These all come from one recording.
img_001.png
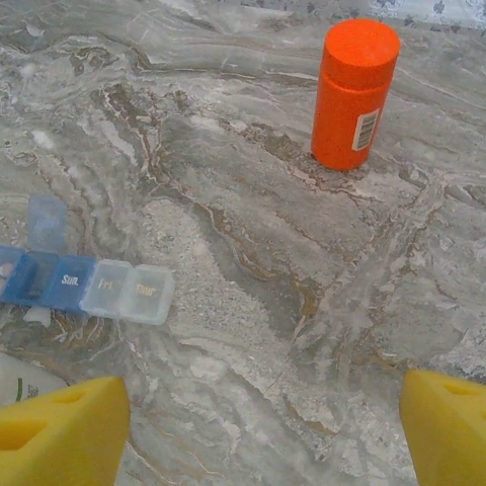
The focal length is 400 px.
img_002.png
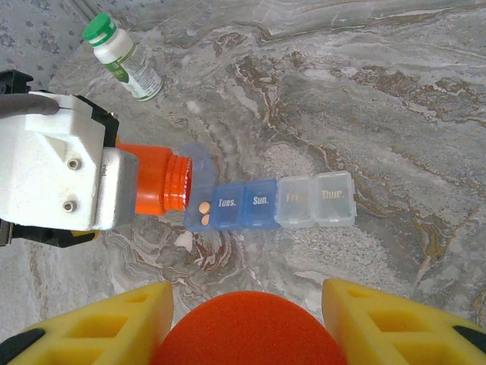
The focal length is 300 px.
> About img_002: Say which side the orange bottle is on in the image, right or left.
left
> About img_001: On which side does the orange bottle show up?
right
